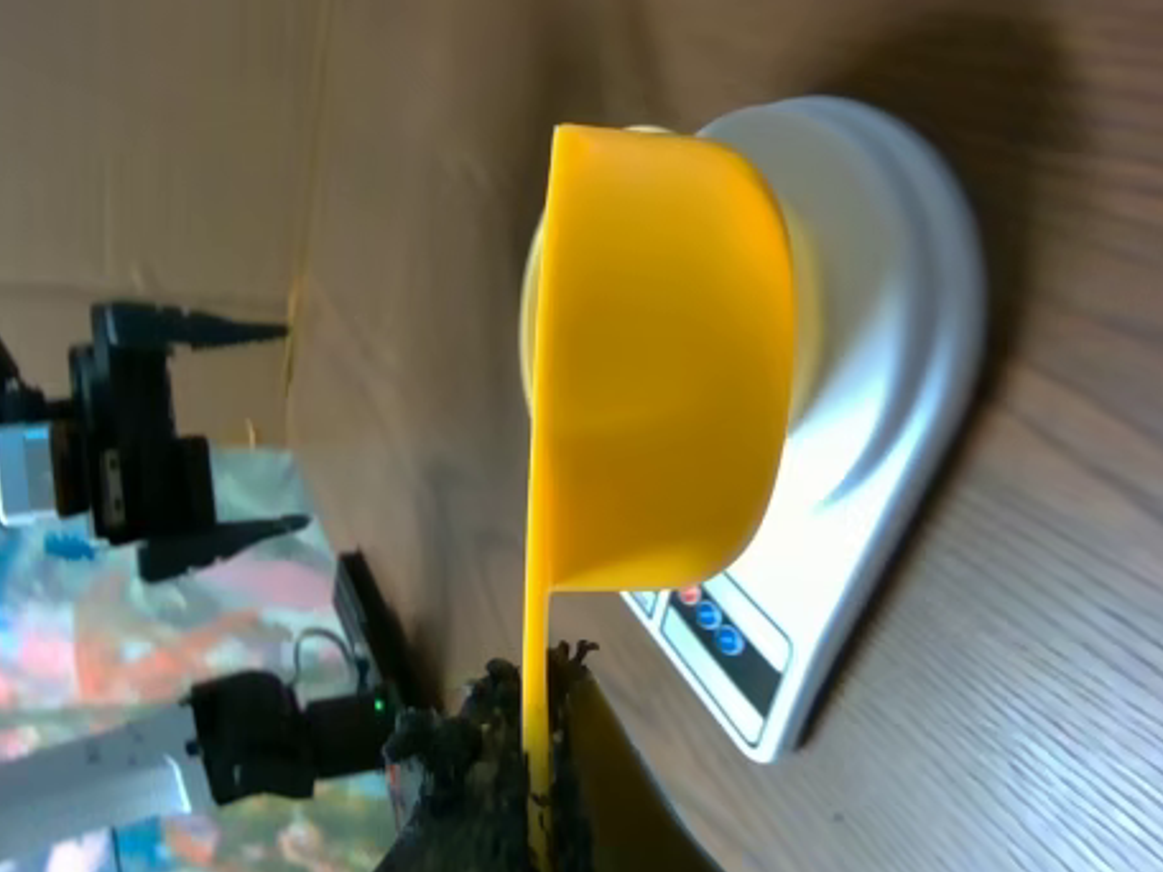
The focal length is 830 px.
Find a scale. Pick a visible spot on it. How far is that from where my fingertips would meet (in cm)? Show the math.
Where the fingertips would meet: at (508, 748), depth ≈ 9.5 cm
Scale: at (753, 628), depth ≈ 29.9 cm
Ahead = object depth - fingertip depth = 29.9 - 9.5 = 20.4 cm
Right of the fingertips ≈ 8.8 cm
Down from the fingertips ≈ 3.2 cm
Straight-line distance = sqrt(ahead^2 + right^2 + down^2) = sqrt(20.4^2 + 8.8^2 + 3.2^2) = 22.4 cm
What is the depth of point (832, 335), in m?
0.241
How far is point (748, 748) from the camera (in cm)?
31.1
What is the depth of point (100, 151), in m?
0.872
